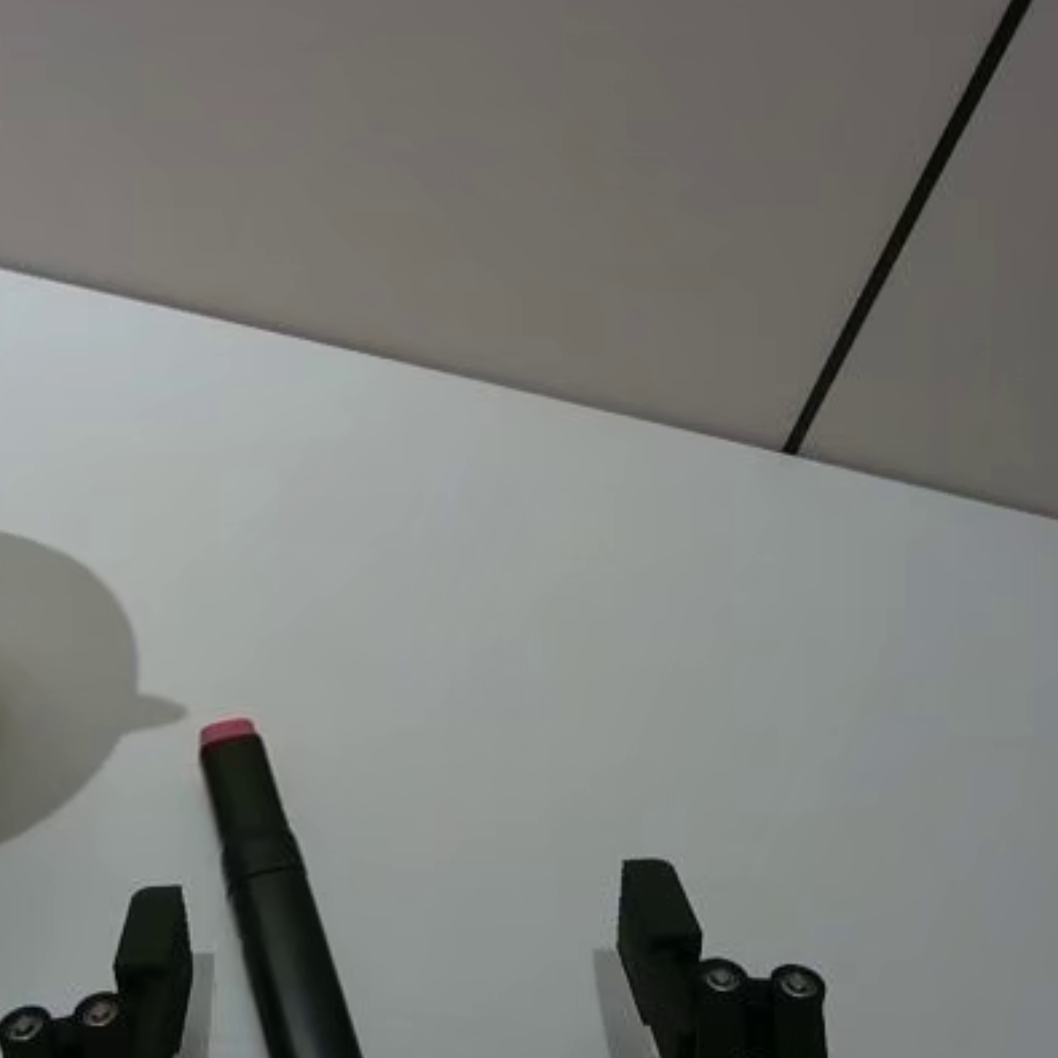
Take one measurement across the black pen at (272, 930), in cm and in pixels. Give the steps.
True size ≈ 1.6 cm
Opposite edges: (238, 941), (321, 916)
Apparent size = sqrt((321 - 238)^2 + (941 - 916)^2) = 87 px
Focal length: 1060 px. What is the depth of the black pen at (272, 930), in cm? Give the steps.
Depth = focal length * true size / apparent size = 1060 * 1.6 / 87 = 19.5 cm
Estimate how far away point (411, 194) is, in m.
0.288
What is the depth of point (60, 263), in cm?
32.9
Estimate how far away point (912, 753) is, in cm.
25.4
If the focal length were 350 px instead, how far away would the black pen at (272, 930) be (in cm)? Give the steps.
Depth = focal length * true size / apparent size = 350 * 1.6 / 87 = 6.4 cm
